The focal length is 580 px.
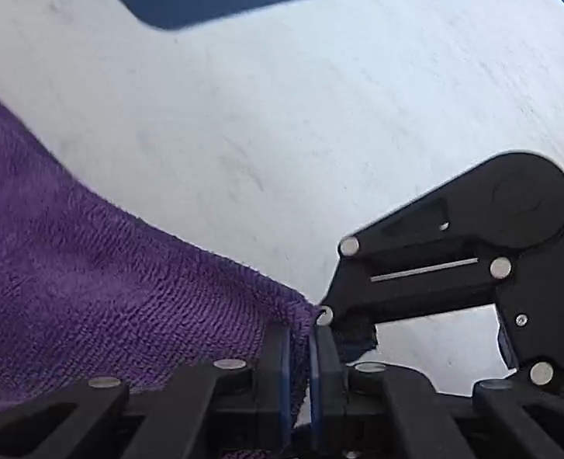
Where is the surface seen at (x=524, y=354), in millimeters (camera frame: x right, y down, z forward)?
(73, 38, 161)

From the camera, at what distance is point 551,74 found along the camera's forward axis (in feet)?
2.234

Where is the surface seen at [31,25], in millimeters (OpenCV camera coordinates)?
(-124, -99, 254)

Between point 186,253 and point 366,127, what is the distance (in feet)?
0.577

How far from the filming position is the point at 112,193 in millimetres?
227

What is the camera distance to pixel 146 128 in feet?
0.842

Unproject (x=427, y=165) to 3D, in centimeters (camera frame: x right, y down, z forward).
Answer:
(9.4, -4.1, 36.8)

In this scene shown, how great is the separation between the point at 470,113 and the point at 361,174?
7.35 inches

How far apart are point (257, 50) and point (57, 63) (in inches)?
5.22

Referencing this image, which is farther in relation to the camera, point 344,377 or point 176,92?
point 176,92

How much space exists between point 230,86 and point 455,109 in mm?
218

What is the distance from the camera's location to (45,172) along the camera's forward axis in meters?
0.210

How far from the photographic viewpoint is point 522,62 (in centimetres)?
63.7

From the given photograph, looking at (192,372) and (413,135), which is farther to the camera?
(413,135)

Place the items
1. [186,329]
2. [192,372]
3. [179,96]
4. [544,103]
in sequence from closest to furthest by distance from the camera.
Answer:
[192,372] → [186,329] → [179,96] → [544,103]

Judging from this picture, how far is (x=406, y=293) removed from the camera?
18.9cm

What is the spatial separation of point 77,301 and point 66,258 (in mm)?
17

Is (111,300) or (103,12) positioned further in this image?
(103,12)

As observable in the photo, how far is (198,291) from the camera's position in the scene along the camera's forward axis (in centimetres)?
21.6

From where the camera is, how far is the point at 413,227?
0.201 meters

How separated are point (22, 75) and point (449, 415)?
0.228m

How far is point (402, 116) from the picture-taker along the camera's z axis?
15.35 inches

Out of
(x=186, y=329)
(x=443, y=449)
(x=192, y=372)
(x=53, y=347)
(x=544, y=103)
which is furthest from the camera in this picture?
(x=544, y=103)
